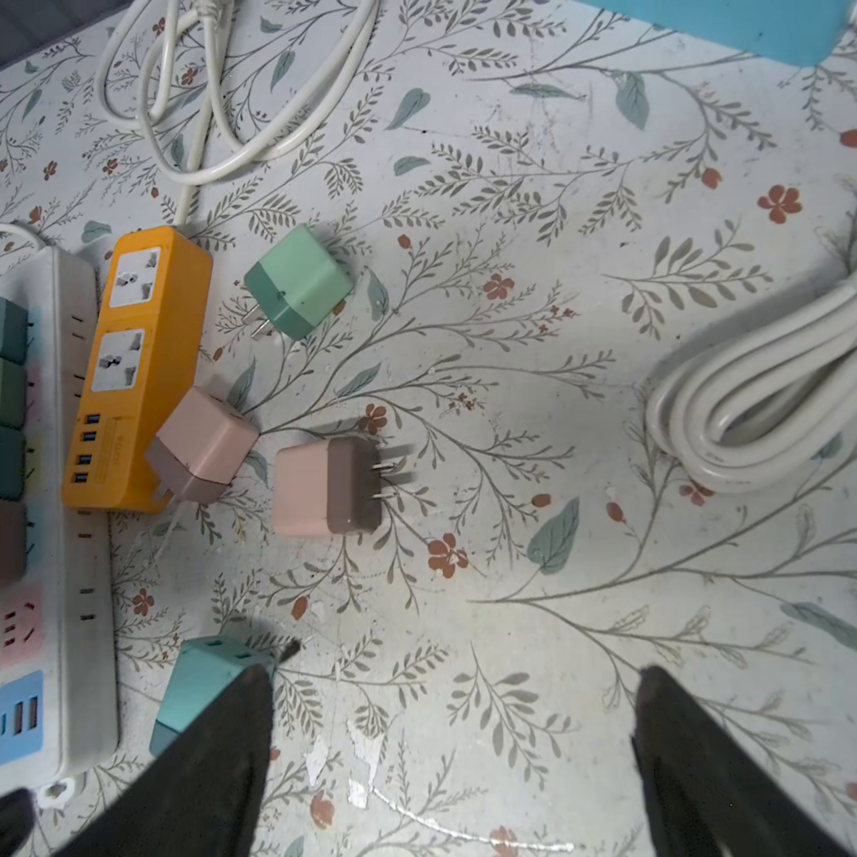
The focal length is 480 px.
(1) Which of the white power strip or the bare pink socket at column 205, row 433 does not have the other one to its left, from the camera's view?
Solution: the white power strip
(2) Cropping slivers off the image's upper edge, which object is lost sooner, the bare pink socket or the white power strip?
Solution: the bare pink socket
(3) Would tapping the white power strip from the left move it closer to the middle of the image?
Solution: yes
